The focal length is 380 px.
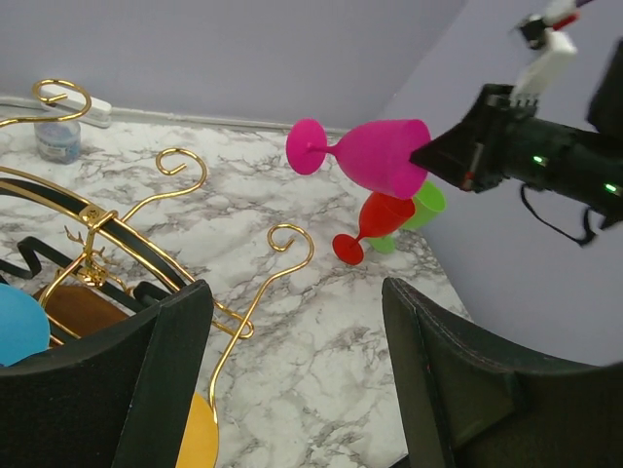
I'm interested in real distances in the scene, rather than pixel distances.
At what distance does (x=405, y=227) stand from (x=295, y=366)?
354mm

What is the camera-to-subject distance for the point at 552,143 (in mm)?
311

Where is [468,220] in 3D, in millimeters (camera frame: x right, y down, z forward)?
(359, -43, 889)

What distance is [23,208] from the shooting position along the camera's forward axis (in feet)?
1.734

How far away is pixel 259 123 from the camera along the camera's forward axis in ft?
2.895

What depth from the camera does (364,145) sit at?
408mm

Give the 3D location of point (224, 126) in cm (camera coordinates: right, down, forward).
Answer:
(-19.7, -24.4, 82.5)

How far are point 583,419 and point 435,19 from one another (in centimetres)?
97.8

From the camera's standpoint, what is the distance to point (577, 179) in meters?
0.301

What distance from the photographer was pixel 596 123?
0.292m

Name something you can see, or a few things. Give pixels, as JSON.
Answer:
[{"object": "copper-gold wire wine glass rack", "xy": [92, 225]}]

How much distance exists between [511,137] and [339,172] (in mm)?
612

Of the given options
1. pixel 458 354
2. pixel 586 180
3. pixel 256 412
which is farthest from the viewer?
pixel 256 412

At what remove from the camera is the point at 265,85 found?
816 mm

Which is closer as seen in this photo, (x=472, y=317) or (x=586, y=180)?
(x=586, y=180)

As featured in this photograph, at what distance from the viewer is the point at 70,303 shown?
18.69 inches

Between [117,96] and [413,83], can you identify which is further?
[413,83]

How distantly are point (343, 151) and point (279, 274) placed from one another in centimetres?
29.8
